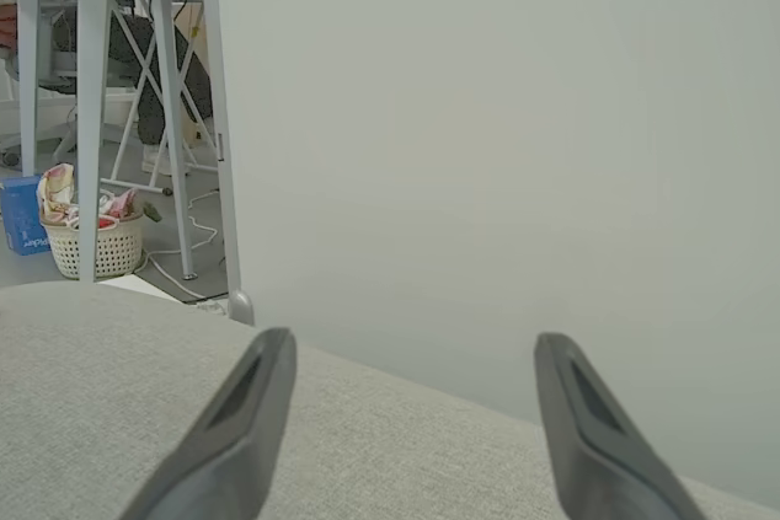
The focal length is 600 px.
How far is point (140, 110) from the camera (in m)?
2.493
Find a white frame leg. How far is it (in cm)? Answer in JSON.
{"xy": [163, 10], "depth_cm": 135.2}
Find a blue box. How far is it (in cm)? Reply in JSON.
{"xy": [15, 188], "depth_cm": 159.1}
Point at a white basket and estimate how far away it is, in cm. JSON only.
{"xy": [118, 241], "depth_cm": 149.3}
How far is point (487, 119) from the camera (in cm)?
53.8
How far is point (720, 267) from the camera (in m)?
0.462
